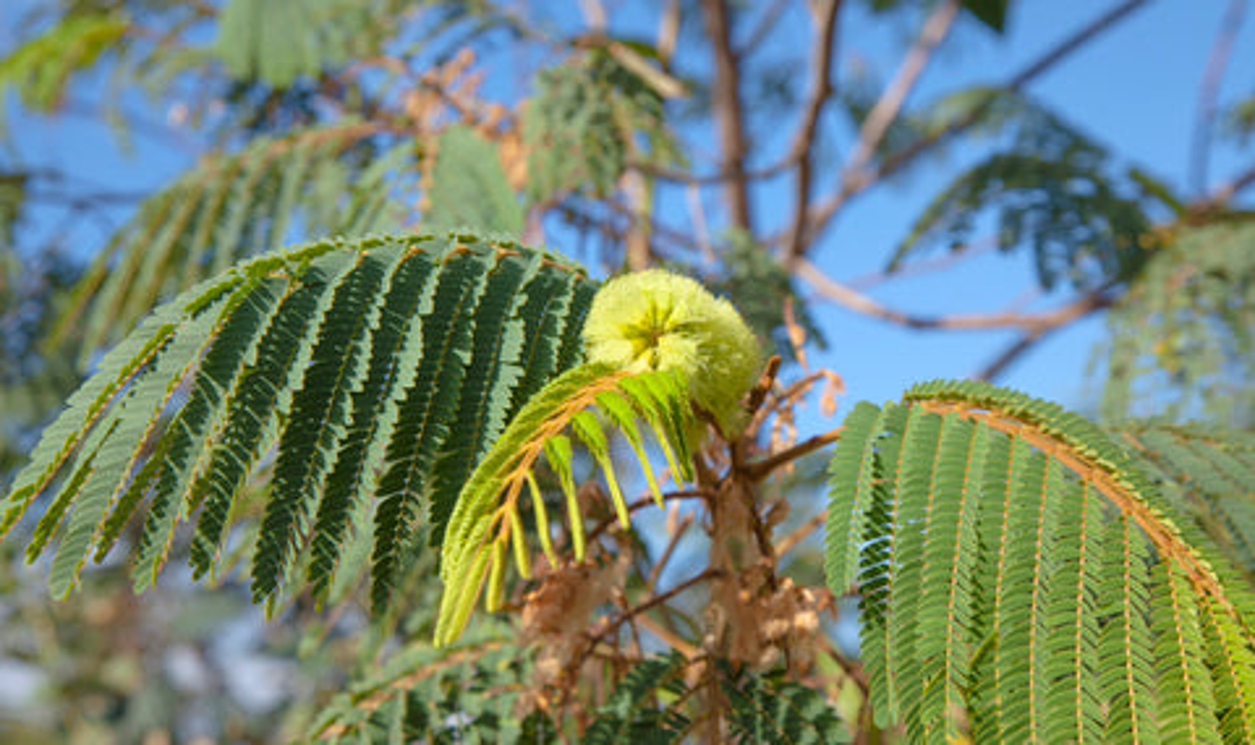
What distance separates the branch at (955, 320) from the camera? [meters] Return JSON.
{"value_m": 0.714}
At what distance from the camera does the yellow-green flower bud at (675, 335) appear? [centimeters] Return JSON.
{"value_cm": 28.5}
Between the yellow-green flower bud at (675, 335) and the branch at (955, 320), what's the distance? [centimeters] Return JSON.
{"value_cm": 45.6}
